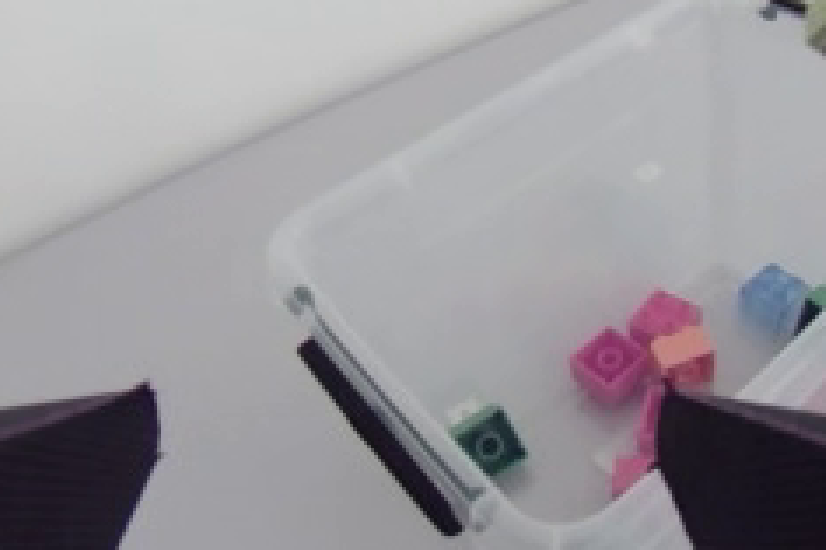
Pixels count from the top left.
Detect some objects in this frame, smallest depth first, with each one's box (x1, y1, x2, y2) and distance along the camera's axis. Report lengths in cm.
- pink toy block: [651, 326, 714, 385]; 38.8 cm
- pink toy block: [570, 329, 651, 406]; 41.1 cm
- blue toy block: [738, 263, 812, 340]; 41.1 cm
- pink toy block: [630, 291, 704, 347]; 42.9 cm

